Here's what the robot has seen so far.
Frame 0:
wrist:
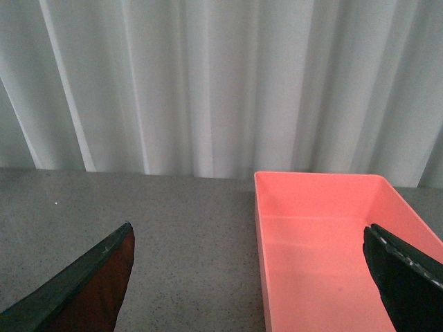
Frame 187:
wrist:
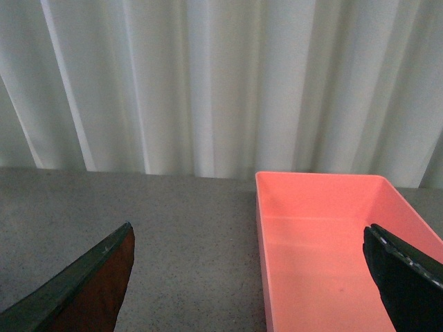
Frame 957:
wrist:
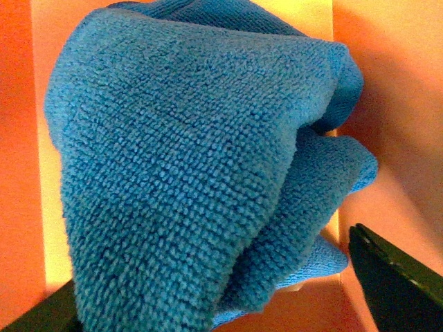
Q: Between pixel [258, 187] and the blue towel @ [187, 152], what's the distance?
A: 2 cm
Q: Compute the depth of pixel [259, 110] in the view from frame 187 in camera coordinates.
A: 62 cm
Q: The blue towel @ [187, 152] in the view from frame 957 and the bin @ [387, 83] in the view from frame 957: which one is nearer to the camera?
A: The blue towel
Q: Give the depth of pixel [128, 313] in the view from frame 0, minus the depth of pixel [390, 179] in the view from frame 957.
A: 24 cm
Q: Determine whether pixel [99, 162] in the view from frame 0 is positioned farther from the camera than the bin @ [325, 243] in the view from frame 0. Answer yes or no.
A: Yes
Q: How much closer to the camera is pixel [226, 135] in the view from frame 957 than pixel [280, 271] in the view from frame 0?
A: 37 cm
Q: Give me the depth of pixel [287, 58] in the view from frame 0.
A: 55 cm
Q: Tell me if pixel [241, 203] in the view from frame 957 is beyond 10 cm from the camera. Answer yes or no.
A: No
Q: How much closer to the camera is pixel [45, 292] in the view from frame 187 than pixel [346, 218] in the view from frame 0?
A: 49 cm
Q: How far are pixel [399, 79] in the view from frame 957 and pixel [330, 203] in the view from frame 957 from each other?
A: 8 cm
